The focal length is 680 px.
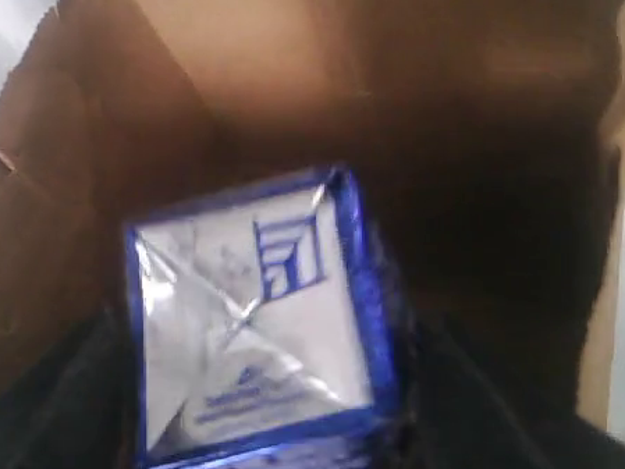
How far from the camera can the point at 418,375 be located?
120 mm

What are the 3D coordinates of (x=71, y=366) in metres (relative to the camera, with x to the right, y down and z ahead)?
(-0.033, 0.018, 0.095)

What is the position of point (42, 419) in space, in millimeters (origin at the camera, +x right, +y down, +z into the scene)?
(-33, 22, 83)

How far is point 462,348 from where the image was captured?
104mm

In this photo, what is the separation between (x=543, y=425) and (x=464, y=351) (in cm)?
1.9

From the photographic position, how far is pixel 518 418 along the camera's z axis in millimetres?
87

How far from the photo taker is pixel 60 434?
90 millimetres

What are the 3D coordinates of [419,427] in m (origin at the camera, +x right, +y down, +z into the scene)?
(0.018, 0.032, 0.121)

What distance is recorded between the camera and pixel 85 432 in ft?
0.327

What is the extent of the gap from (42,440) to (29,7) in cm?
74.7

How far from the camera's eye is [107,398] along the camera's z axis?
0.361ft

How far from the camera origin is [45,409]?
0.085 meters

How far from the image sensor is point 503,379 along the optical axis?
0.315 feet

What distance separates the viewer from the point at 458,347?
10.5 centimetres
